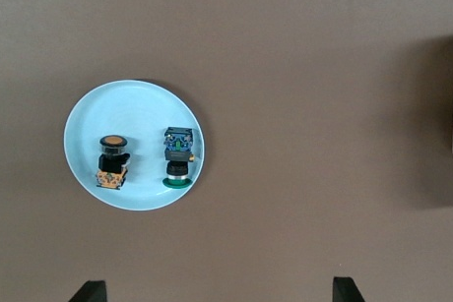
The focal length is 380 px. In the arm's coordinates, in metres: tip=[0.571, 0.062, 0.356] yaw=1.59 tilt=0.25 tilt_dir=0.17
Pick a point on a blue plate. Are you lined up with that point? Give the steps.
Blue plate: at (137, 110)
Spot straight below the gripper: (227, 97)
Offset right in the image ~ -0.119 m
Offset up in the image ~ -0.014 m
Image right, in the arm's axes = (cos(yaw), sin(yaw)) = (cos(1.59), sin(1.59)) = (-0.019, 1.000)
Image up, in the arm's axes = (-sin(yaw), cos(yaw)) = (-1.000, -0.019)
Move = offset right * image right + offset up * image up = -0.119 * (-0.019, 1.000) + (-0.014) * (-1.000, -0.019) = (0.016, -0.119) m
Goal = tip + move = (0.571, 0.062) + (0.016, -0.119) = (0.587, -0.057) m
Length of the move = sqrt(0.016**2 + (-0.119)**2) = 0.120 m
Lined up (within 0.02 m)? 0.120 >= 0.02, so no
